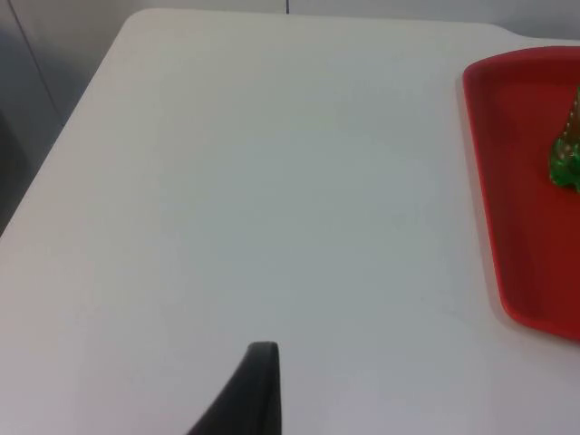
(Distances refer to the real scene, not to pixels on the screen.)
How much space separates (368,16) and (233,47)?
0.19 metres

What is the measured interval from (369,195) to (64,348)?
0.967 ft

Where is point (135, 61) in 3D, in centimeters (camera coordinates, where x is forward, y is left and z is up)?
(68.1, 19.2, 20.3)

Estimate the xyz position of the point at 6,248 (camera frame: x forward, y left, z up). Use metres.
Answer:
(0.493, 0.252, -0.019)

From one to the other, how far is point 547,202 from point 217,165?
31.9cm

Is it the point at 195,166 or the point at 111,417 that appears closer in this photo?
the point at 111,417

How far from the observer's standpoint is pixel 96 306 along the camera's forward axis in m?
0.45

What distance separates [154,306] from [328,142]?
250 millimetres

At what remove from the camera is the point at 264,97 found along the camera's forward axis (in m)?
0.63

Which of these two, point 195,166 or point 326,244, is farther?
point 195,166

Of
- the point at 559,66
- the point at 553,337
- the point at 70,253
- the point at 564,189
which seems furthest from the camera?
the point at 559,66

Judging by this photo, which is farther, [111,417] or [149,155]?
[149,155]

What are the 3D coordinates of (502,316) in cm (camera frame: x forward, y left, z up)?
(44.4, -16.6, -7.1)

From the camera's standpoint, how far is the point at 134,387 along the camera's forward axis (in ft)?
1.34

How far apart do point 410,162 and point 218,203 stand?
19.6cm

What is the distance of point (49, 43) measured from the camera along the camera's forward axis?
0.82m

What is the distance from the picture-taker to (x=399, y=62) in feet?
2.21

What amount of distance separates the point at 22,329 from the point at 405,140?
398 mm

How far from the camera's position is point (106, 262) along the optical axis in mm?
482

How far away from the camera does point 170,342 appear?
431mm

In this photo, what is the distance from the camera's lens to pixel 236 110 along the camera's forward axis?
2.026ft

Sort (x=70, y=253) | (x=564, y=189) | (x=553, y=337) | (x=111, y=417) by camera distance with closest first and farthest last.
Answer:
(x=111, y=417), (x=553, y=337), (x=70, y=253), (x=564, y=189)

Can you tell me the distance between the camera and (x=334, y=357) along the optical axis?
1.382 feet
